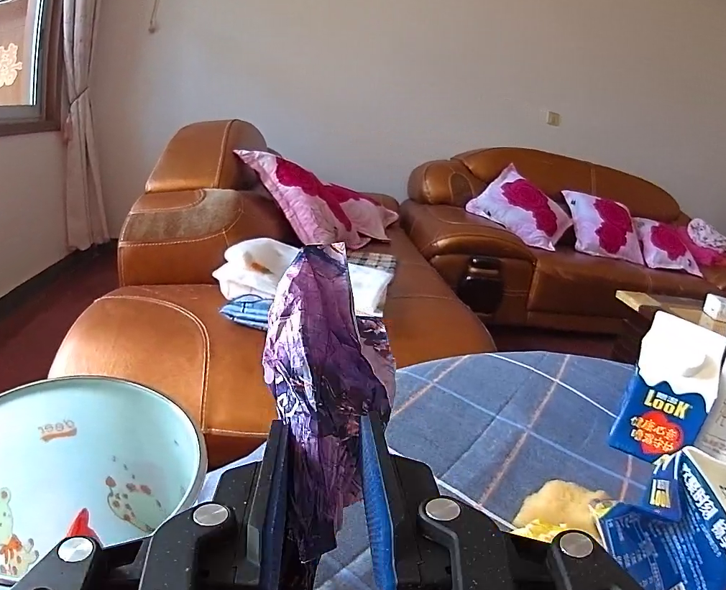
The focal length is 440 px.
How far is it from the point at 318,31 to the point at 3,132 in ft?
5.921

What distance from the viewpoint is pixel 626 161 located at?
8.884 feet

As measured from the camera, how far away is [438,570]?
0.213 ft

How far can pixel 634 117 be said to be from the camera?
8.582ft

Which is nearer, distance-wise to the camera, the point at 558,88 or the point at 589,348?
the point at 589,348

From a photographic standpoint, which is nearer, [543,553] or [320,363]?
[543,553]

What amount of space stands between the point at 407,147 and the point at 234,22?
1298mm

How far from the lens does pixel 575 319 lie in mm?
1950

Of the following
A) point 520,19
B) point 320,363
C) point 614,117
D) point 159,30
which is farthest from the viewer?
point 614,117

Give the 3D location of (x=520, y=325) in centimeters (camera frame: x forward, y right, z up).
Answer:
(194.8, 72.6, -13.1)

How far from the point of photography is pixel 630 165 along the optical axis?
2719mm

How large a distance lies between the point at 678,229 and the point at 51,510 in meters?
3.184

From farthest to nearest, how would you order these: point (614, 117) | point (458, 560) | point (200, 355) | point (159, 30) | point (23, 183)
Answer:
1. point (614, 117)
2. point (159, 30)
3. point (23, 183)
4. point (200, 355)
5. point (458, 560)

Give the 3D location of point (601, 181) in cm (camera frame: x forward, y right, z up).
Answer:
(244.0, 150.4, 71.9)

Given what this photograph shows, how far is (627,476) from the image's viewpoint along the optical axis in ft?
0.901

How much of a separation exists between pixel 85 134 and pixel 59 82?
0.363 m

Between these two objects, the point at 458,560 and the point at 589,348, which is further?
the point at 589,348

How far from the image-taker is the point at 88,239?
2.264 metres

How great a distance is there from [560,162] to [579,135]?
16.45 inches

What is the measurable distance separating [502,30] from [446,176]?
1.133 m

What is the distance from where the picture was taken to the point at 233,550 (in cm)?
6.7

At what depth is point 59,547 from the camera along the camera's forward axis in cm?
5.5

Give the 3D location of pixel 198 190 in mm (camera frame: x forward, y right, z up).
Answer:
(1274, -497, 326)
